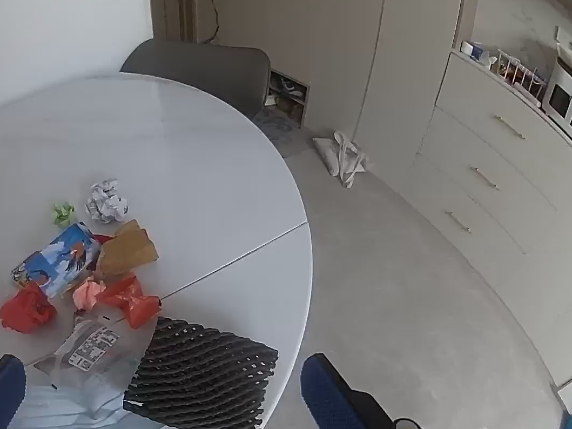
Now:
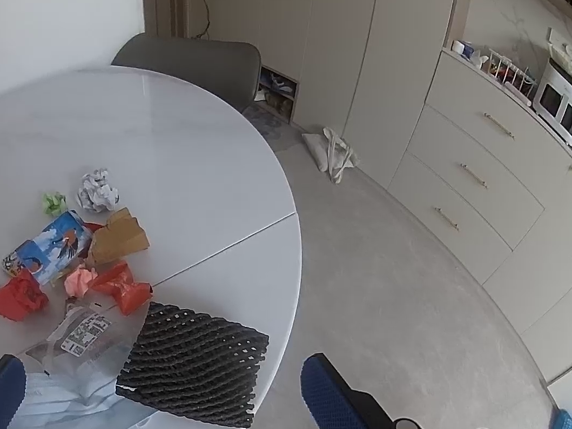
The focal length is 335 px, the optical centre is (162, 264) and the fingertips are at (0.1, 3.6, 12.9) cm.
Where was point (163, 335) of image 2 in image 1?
[171, 350]
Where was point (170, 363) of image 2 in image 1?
[179, 378]
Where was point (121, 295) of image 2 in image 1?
[130, 308]
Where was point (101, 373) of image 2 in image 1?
[109, 387]
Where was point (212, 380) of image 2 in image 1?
[221, 396]
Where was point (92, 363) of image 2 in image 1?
[99, 376]
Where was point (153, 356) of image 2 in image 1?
[161, 371]
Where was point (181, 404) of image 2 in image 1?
[188, 420]
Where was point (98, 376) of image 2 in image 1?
[105, 390]
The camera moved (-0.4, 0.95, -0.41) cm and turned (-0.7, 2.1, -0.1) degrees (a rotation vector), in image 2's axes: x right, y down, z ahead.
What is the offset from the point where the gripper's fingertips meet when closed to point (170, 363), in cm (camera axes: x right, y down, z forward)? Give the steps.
In image 1: (179, 378)
Lens distortion: too large to triangulate
Depth by eye ~ 29.4 cm
Right of the camera ~ 0.8 cm
Down from the camera ~ 9.0 cm
From the fingertips = (right, down, depth) - fingertips = (0.8, 9.0, 29.4) - (0.1, 3.6, 12.9) = (0.7, 5.4, 16.5) cm
Between the fingers? no
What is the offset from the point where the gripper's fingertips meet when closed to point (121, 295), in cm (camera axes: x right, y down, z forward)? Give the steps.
In image 1: (130, 308)
Lens distortion: small
Corrected for the turn = (130, 308) rotated by (0.7, -2.1, 0.1) degrees = (118, 304)
Parallax in y = 304 - 295 = 9 px, too small to triangulate
Depth by eye ~ 35.3 cm
Right of the camera = (x - centre x) * depth / focal length = (121 - 162) * 35.3 / 335 = -4.3 cm
Down from the camera = (y - centre y) * depth / focal length = (295 - 264) * 35.3 / 335 = 3.3 cm
From the fingertips = (right, down, depth) - fingertips = (-4.3, 3.3, 35.3) - (0.1, 3.6, 12.9) = (-4.4, -0.3, 22.4) cm
Between the fingers? no
